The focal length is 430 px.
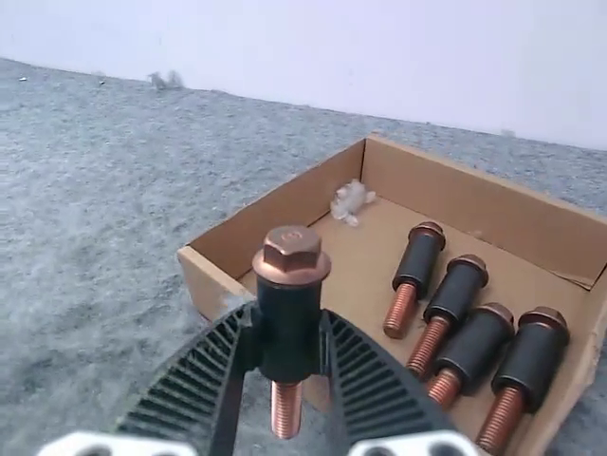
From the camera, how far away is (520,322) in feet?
0.63

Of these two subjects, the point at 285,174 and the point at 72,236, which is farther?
the point at 285,174

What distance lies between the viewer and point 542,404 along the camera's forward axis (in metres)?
0.16

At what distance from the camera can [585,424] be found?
16.8cm

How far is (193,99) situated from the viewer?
464 mm

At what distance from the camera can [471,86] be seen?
38.4 cm

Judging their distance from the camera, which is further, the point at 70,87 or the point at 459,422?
the point at 70,87

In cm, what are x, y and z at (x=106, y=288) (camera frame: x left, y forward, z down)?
(10.8, 22.5, 3.1)

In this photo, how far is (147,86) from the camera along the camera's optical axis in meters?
0.50

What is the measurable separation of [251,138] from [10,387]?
26.4 centimetres

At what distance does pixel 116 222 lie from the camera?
0.889 ft

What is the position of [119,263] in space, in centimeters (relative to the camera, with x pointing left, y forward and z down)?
(10.8, 23.9, 1.9)

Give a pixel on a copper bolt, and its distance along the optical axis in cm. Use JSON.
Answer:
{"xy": [292, 255], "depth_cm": 10.2}

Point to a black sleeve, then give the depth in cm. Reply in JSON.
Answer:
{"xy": [288, 317], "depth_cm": 10.9}

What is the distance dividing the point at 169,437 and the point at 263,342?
0.04 metres

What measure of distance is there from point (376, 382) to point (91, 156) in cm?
33.5

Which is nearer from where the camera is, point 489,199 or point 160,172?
point 489,199

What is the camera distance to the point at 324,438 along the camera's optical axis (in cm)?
16.3

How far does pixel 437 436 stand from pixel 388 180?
0.22m
